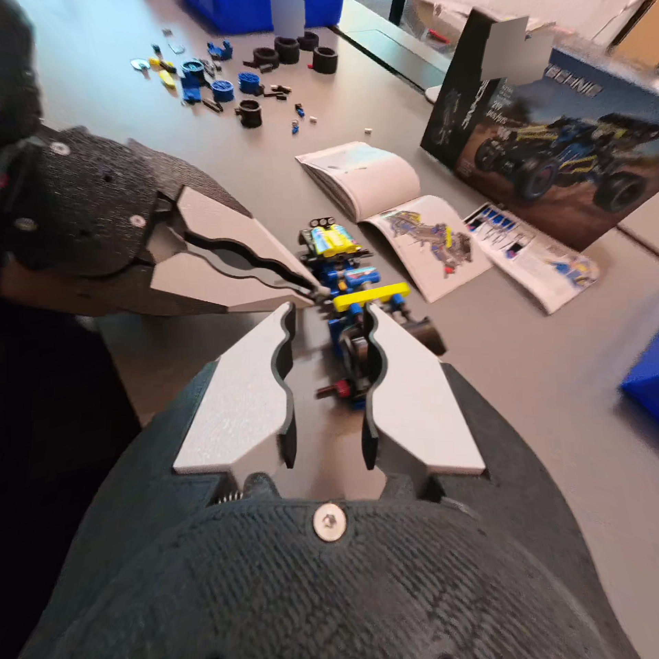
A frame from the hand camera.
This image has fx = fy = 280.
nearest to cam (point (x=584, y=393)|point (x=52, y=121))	point (x=584, y=393)
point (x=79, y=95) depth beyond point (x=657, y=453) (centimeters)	13.5
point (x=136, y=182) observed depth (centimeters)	14.6
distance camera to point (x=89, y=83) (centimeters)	38.4
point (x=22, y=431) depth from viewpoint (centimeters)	17.5
